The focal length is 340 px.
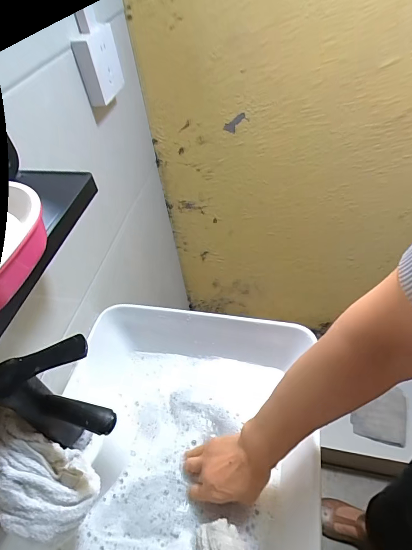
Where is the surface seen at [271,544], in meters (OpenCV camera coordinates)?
(0.084, 0.344, 0.434)

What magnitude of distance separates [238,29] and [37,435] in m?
0.683

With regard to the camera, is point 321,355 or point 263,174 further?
point 263,174

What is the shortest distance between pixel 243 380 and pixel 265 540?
0.718 feet

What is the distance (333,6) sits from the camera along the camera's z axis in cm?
53.7

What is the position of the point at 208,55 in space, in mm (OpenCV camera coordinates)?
(4, -396, 613)

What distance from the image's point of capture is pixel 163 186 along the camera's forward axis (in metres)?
0.882

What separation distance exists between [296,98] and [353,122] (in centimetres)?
12.4

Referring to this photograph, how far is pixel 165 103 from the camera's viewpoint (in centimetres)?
71.1

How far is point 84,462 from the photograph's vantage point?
1.422 feet

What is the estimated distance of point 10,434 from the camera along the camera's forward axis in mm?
363

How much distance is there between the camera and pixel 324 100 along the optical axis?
0.639 metres

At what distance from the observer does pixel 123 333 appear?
0.610 metres

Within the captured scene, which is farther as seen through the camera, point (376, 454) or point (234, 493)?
point (376, 454)

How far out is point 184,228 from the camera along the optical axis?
3.161 ft

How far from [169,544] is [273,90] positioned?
2.450 ft

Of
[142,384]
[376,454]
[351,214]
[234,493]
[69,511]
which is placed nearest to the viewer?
[69,511]

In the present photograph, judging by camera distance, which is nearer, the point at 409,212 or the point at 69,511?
the point at 69,511

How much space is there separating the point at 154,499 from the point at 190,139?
2.230 feet

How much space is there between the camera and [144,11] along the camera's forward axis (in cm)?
61.4

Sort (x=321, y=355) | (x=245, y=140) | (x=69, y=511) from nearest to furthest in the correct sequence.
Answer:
(x=321, y=355) < (x=69, y=511) < (x=245, y=140)

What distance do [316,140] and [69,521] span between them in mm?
738

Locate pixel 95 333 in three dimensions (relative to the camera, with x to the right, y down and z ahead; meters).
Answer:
(-0.194, 0.103, 0.598)
